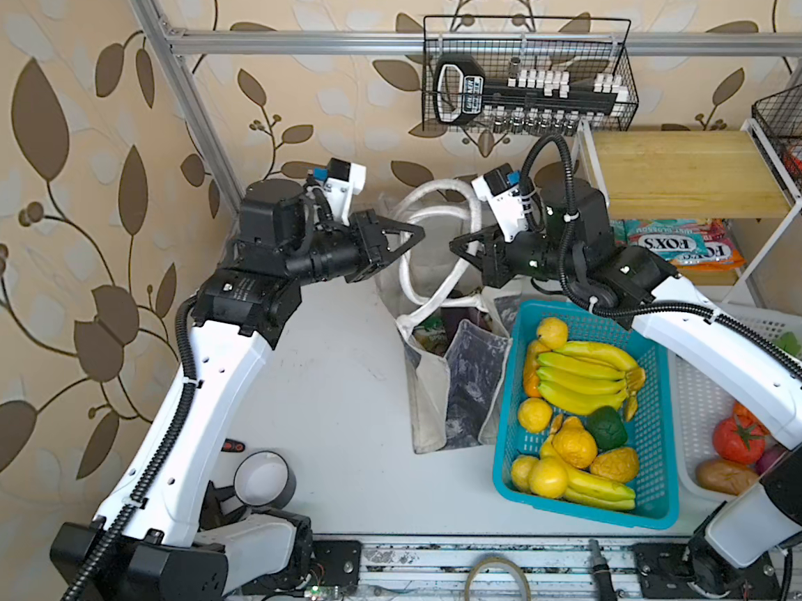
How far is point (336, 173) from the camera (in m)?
0.627
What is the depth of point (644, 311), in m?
0.521
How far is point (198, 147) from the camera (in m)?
1.092
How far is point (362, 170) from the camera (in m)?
0.635
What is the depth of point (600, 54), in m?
0.935
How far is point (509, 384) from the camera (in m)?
0.822
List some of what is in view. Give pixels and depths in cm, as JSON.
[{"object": "small yellow lemon", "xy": [534, 415], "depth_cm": 85.6}, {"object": "black socket tool set", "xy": [534, 102], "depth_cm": 84.9}, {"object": "green bell pepper", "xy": [606, 423], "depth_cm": 83.3}]
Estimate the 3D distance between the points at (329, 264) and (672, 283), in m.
0.370
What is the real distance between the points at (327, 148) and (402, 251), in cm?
60.6
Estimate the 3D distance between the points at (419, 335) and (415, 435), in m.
0.172
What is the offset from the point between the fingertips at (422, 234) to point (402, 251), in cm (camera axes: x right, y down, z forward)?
-2.3, 2.3, -3.3
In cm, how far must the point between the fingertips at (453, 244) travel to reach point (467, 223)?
5.2
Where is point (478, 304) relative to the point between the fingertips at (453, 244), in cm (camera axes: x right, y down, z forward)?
3.7, 8.7, 1.9
